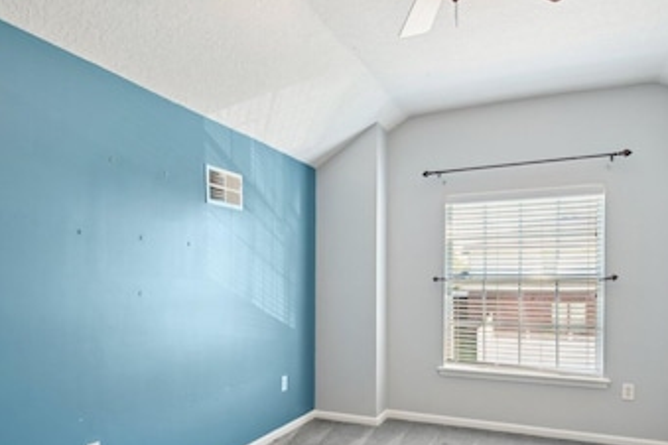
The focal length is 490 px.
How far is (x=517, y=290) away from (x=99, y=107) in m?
3.25

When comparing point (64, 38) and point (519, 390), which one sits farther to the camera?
point (519, 390)

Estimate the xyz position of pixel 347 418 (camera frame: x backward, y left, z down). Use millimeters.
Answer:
(-4075, -113, 1714)

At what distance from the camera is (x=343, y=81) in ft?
11.6

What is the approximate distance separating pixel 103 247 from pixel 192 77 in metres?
1.06

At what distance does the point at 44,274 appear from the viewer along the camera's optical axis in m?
2.09

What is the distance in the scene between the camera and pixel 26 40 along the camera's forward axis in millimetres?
2167

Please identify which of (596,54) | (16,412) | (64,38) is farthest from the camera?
(596,54)

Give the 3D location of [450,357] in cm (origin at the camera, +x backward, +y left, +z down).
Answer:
(-415, -99, 118)

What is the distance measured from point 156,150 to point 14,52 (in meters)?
0.82

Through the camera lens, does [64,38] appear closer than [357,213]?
Yes

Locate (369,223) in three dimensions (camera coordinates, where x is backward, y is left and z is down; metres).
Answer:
(-4.25, -0.29, 0.04)

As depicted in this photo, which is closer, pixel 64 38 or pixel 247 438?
pixel 64 38

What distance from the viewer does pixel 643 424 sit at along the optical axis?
3.54m

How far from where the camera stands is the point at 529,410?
3824 millimetres

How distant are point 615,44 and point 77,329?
136 inches

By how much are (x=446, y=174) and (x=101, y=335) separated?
3.02 m

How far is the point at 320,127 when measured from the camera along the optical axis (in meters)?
3.93

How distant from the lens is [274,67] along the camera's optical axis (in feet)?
10.1

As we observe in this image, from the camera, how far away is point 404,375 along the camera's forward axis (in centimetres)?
422

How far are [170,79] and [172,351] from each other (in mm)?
1505

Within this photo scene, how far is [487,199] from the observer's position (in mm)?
4168

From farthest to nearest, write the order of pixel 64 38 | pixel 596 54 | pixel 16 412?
pixel 596 54
pixel 64 38
pixel 16 412
